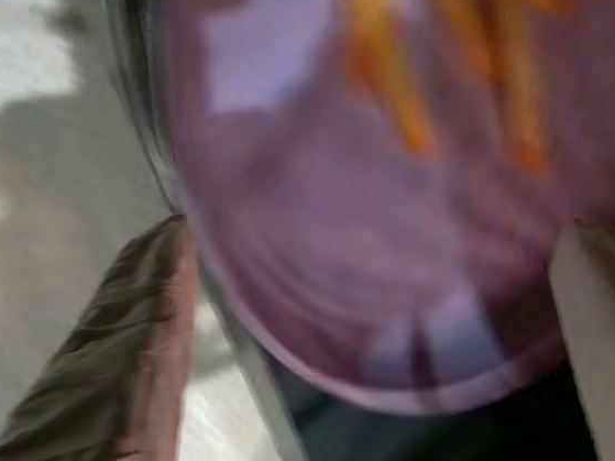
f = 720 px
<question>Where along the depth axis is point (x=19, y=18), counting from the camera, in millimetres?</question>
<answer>211</answer>
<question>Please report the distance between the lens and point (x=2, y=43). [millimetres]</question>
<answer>210</answer>
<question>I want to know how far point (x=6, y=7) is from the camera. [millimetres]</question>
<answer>208</answer>
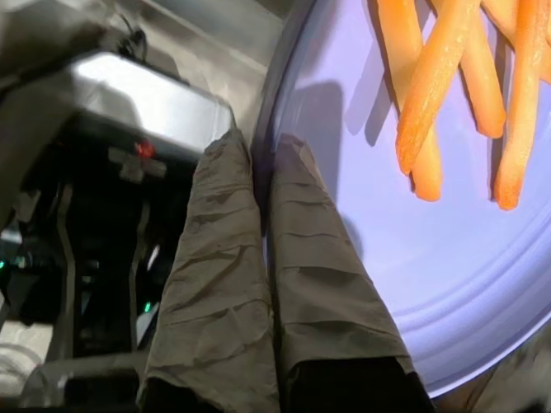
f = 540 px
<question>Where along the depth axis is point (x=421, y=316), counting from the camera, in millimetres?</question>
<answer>199</answer>
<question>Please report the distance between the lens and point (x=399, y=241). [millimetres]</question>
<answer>180</answer>
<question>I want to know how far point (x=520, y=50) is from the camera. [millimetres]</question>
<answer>159</answer>
